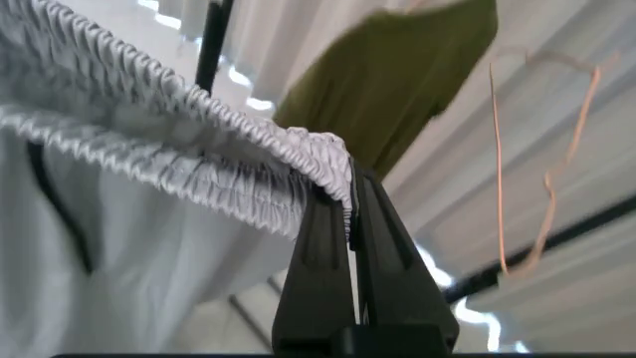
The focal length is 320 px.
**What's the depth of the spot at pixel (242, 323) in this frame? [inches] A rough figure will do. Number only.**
39

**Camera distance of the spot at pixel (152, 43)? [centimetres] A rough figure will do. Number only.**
157

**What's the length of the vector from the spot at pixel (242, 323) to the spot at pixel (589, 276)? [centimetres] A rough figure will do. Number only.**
118

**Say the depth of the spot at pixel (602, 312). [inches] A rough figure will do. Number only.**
44

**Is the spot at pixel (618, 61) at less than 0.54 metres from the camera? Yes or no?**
no

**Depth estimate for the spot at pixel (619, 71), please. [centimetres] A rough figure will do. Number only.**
79

